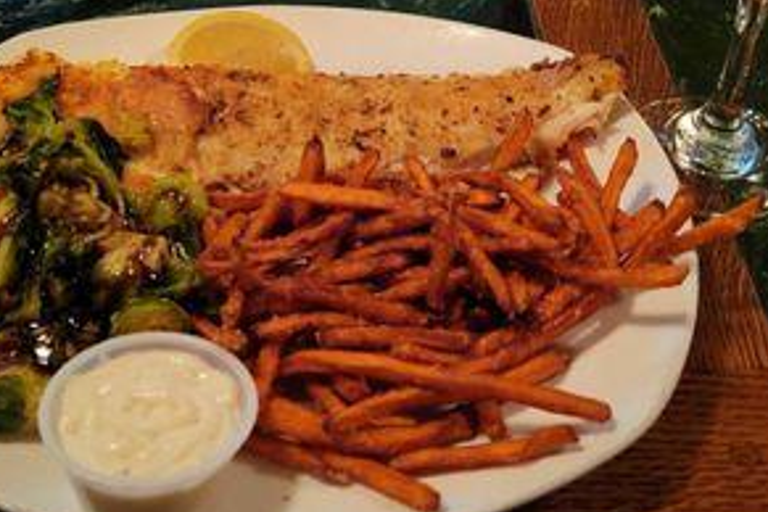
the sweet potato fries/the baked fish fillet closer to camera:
the sweet potato fries
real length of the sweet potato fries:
18.6 centimeters
